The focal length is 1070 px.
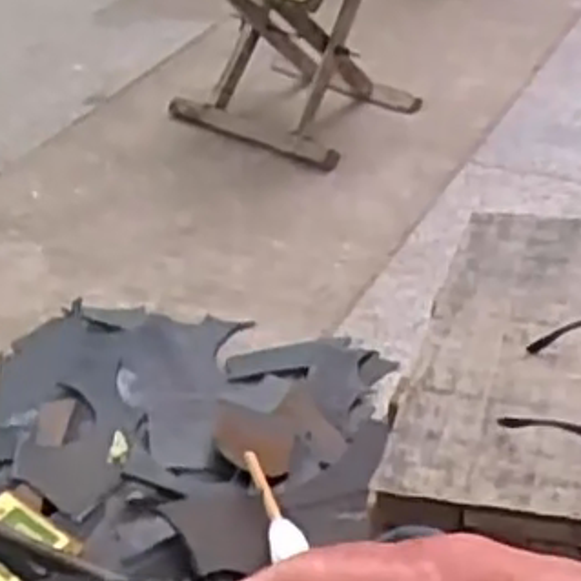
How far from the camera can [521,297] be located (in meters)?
0.85

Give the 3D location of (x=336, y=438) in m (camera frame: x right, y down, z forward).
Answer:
(0.044, 0.142, 1.061)

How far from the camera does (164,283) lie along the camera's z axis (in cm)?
127.3

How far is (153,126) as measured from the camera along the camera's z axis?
158.6 cm

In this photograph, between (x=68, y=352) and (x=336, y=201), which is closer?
(x=68, y=352)

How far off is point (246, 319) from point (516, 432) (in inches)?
21.26

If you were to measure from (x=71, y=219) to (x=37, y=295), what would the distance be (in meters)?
0.15

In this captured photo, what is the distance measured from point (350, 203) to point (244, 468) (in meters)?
0.52

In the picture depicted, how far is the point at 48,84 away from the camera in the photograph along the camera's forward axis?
183.6cm

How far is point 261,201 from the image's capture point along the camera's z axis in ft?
4.69

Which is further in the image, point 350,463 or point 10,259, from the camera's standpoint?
point 10,259

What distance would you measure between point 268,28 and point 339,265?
15.49 inches

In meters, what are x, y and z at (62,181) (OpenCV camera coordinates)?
(-0.317, -0.152, 1.491)

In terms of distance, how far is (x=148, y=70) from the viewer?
5.739 ft

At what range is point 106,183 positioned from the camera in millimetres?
1424

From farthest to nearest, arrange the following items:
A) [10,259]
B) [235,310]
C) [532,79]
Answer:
1. [532,79]
2. [10,259]
3. [235,310]

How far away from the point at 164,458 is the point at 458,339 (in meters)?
0.33

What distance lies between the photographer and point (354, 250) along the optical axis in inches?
52.70

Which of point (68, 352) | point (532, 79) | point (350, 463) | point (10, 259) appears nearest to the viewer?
point (350, 463)

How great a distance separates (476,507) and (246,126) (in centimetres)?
95.3

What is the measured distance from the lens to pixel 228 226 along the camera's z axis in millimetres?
1397

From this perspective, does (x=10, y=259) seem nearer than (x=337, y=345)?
No

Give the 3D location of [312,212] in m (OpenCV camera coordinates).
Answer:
(0.028, -0.102, 1.392)
